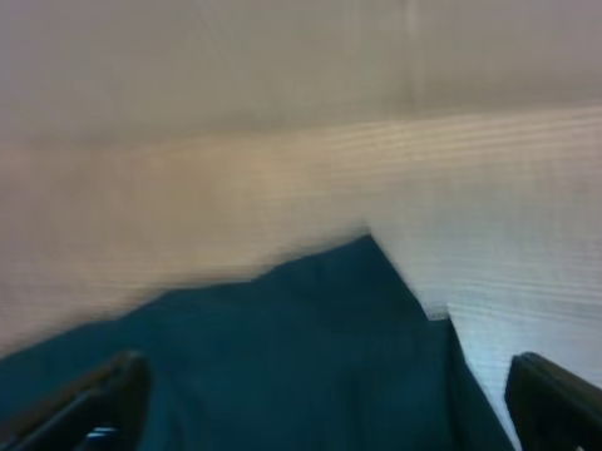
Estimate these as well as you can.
Can you confirm the dark cloth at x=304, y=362 lies to the right of the end effector? No.
I want to know how far the dark cloth is from the camera. That's 27.3 cm.
